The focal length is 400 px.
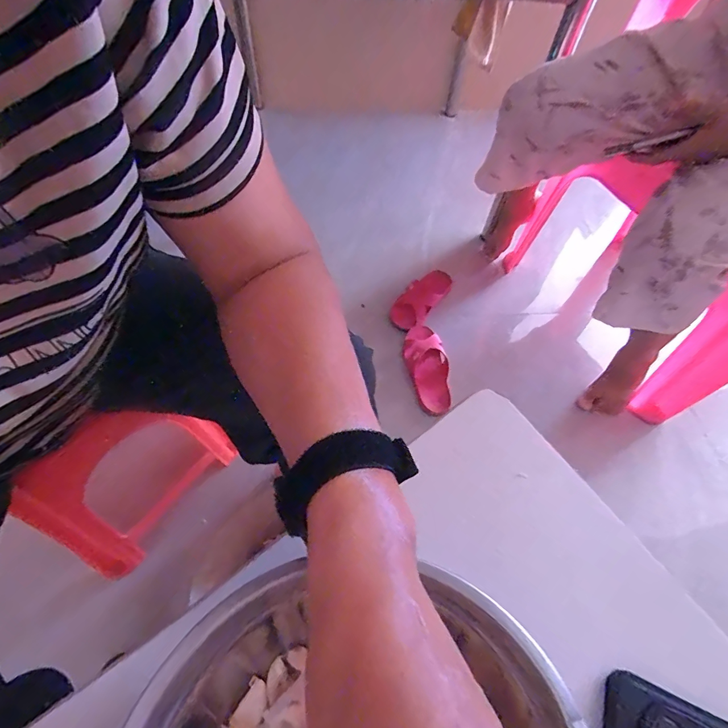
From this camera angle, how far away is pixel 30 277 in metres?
0.197

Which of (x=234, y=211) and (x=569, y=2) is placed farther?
(x=569, y=2)

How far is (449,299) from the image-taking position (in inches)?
49.15

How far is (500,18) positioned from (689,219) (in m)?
0.834

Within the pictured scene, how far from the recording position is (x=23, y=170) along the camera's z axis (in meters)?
0.163

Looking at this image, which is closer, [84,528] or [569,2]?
[84,528]

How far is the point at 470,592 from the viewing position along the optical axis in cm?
22.2

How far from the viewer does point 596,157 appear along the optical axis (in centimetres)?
72.2

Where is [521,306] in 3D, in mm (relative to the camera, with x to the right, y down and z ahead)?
(409, -148, 1040)

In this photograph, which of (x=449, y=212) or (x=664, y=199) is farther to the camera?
(x=449, y=212)

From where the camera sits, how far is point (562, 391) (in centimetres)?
109.1

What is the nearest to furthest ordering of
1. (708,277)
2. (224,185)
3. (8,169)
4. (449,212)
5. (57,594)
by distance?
(8,169) < (224,185) < (708,277) < (57,594) < (449,212)

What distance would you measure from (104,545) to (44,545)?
0.719 ft

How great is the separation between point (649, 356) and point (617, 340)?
0.584 metres

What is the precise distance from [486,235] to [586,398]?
0.524 m

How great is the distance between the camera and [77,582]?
0.699 metres

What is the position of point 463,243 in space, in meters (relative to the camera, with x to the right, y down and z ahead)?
(0.301, -0.362, 1.208)

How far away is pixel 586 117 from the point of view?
0.661m

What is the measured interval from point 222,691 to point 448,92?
1612mm

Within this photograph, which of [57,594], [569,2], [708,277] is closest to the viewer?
[708,277]

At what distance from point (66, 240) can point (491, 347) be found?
109.5cm

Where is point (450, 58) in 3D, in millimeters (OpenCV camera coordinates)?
(267, -942, 1237)

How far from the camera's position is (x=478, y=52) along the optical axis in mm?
1107
